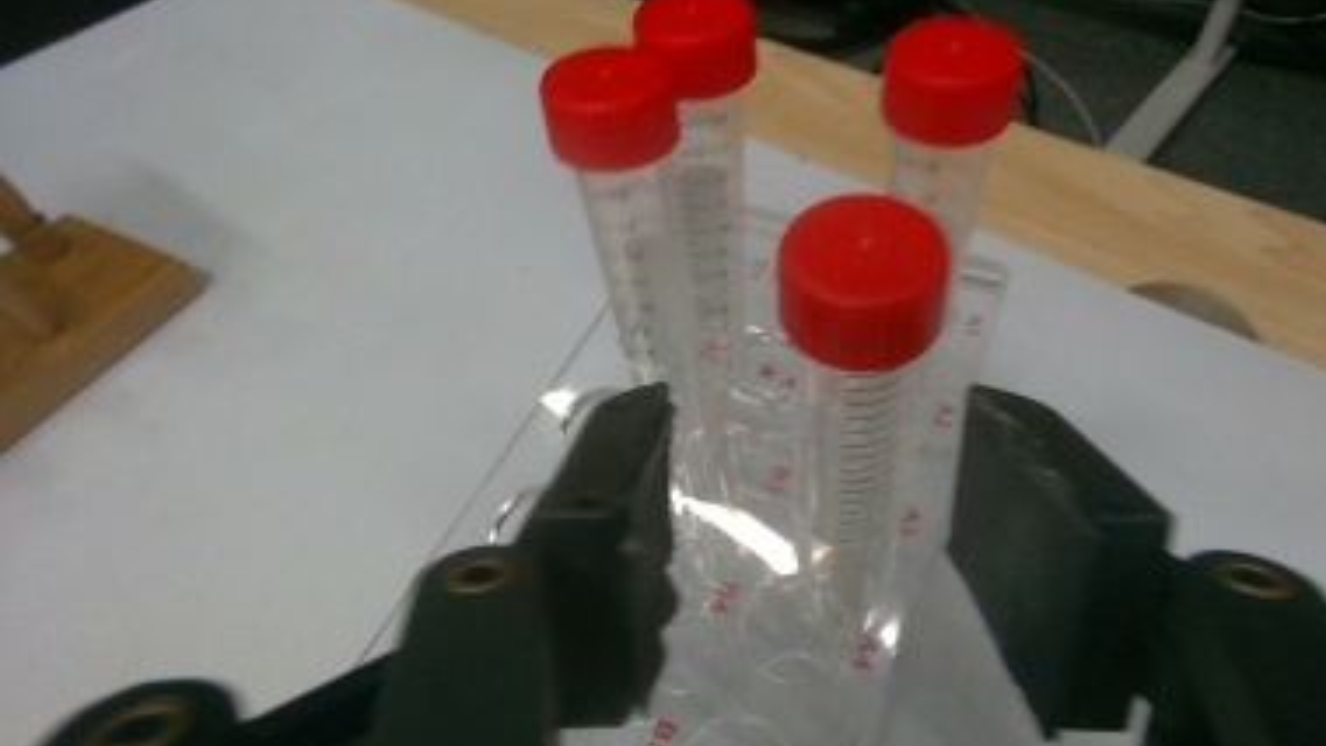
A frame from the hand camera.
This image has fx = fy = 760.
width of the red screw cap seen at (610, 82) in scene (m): 0.019
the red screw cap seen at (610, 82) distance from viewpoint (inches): 4.5
